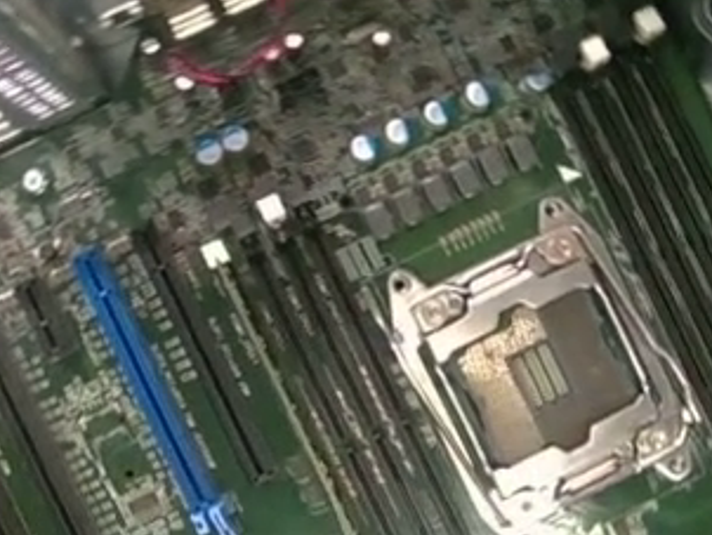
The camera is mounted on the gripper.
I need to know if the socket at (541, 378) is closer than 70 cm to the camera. yes
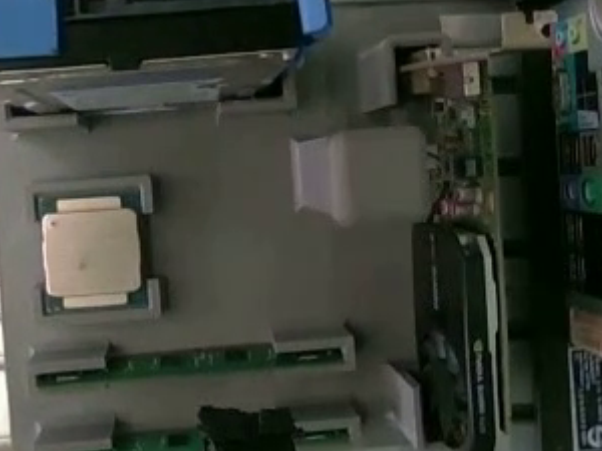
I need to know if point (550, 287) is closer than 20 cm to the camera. no
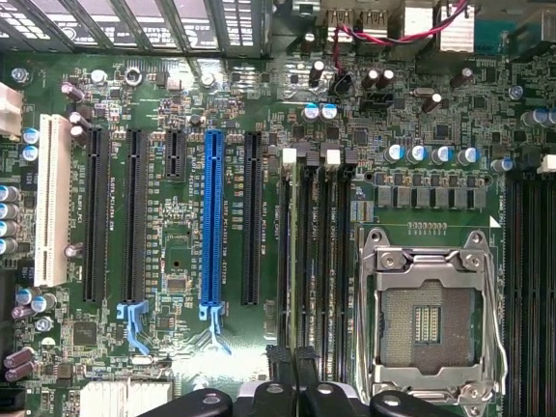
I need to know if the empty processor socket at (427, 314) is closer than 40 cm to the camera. yes
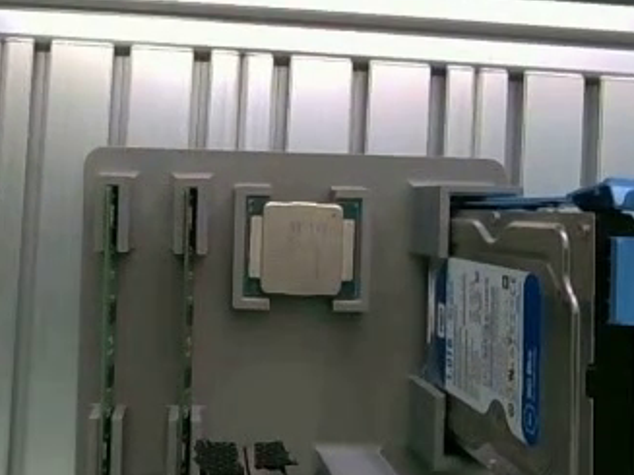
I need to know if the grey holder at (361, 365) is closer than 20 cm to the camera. no
